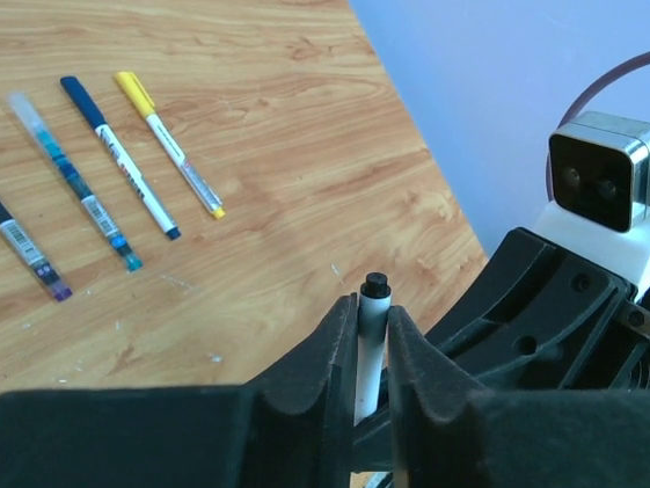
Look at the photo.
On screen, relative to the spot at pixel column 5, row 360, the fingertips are higher.
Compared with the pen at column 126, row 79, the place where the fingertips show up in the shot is lower.
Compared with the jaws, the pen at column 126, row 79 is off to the left.
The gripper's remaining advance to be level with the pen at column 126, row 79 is 25.9 centimeters.
